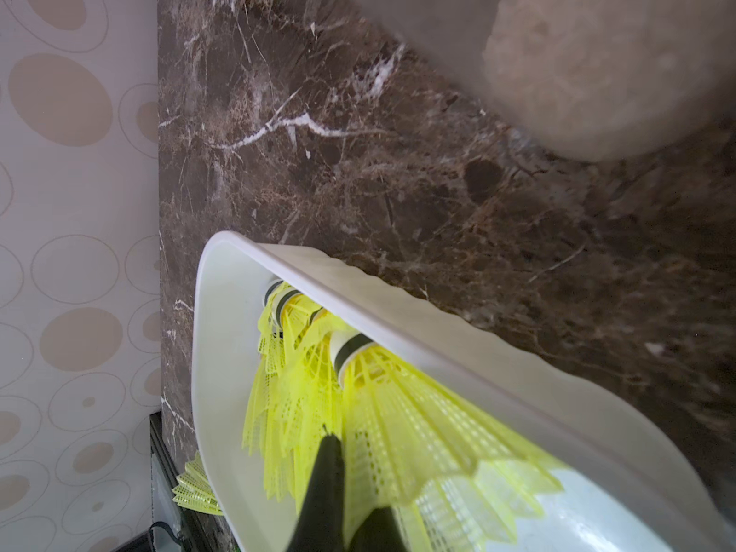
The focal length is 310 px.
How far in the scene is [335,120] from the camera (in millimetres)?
190

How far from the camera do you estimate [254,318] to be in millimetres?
218

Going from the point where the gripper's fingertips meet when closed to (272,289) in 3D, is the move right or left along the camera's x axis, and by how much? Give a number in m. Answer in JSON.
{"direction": "left", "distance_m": 0.060}

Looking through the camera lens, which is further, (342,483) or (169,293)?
(169,293)

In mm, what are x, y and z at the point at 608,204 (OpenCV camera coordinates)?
(80, -22, 109)

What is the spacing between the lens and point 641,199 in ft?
0.342

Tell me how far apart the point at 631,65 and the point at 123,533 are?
3.161 feet

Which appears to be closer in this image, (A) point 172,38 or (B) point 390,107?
(B) point 390,107

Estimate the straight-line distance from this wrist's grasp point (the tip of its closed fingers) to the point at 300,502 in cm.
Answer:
7.1

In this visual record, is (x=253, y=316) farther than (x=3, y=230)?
No

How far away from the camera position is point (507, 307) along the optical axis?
0.133 m

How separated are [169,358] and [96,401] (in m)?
0.196

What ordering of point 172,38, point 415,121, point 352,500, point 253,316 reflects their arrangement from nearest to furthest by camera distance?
point 352,500 → point 415,121 → point 253,316 → point 172,38

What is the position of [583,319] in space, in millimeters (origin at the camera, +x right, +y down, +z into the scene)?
(77, 14, 117)

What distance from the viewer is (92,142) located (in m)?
0.424

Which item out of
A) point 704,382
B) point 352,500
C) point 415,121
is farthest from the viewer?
point 415,121

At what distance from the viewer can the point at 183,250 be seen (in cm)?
39.0

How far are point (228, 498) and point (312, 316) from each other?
0.406 feet

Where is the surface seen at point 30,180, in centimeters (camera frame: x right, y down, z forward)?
(-46.2, -12.2, 38.7)

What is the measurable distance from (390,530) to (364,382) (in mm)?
41

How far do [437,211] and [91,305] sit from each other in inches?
23.22

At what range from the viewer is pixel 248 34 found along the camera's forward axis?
247mm

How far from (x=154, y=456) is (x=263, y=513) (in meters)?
0.575

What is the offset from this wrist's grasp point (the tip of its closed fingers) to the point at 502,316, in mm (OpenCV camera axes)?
(62, -34, 40)

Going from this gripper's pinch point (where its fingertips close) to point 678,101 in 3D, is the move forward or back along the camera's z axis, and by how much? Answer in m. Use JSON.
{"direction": "back", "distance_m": 0.021}

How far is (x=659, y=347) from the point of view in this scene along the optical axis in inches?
4.11

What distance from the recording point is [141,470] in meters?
0.609
